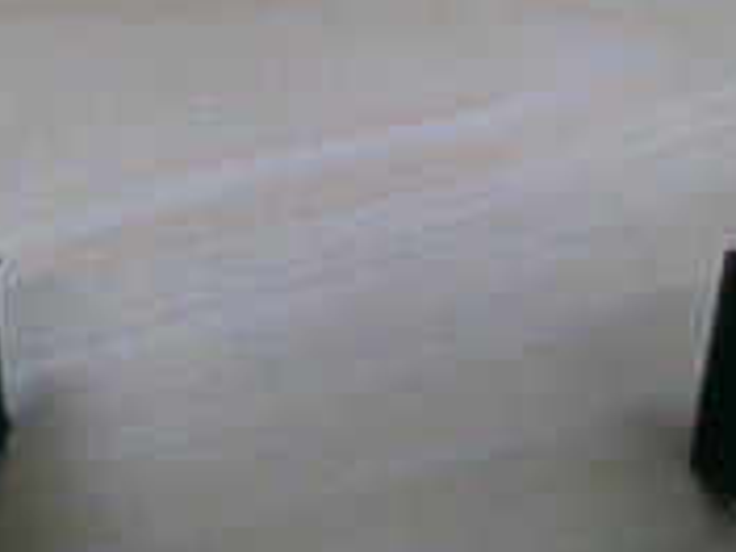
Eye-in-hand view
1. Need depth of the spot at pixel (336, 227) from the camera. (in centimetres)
11.7 centimetres.
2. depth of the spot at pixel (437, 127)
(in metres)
0.126 metres.
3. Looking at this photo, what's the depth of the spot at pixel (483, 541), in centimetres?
10.1 centimetres.
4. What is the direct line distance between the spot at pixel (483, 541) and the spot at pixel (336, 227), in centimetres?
4.2 centimetres.
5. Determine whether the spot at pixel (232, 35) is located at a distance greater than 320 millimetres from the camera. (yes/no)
No.
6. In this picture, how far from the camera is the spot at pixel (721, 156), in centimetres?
12.7 centimetres.
